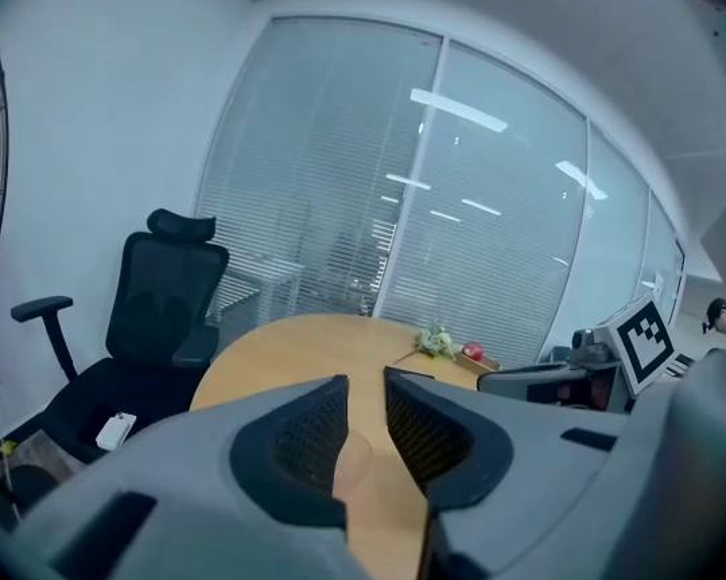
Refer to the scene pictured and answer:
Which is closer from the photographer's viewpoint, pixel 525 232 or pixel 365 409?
pixel 365 409

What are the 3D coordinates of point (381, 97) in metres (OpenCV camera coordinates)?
(0.096, -0.919, 0.734)

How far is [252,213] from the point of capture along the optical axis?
34.38 inches

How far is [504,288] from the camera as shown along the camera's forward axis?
0.929 meters

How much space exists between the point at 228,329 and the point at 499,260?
1.492 metres

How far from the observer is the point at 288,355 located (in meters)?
0.509

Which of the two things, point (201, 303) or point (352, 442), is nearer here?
point (352, 442)

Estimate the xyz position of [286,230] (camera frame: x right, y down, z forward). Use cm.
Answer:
(-36.2, -27.7, 89.7)

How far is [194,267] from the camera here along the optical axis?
724 mm

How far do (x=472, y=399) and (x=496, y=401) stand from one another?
1.0 cm

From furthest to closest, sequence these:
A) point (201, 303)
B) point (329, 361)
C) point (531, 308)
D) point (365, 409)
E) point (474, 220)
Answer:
point (531, 308) > point (474, 220) > point (201, 303) > point (329, 361) > point (365, 409)

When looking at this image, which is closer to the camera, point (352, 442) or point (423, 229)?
point (352, 442)

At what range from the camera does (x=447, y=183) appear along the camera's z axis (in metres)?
0.824

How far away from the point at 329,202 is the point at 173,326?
2.782 feet

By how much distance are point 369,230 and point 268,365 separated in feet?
2.251

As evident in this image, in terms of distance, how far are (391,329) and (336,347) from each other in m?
0.328

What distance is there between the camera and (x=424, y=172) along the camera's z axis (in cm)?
81.6

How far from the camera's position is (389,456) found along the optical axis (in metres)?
0.304

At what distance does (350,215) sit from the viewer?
0.882 metres

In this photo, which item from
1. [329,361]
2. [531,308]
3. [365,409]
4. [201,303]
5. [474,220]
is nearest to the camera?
[365,409]

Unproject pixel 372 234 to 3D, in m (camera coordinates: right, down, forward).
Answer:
(0.044, -0.252, 0.902)

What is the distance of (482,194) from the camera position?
828 millimetres

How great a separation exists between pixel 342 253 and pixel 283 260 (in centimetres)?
29.1
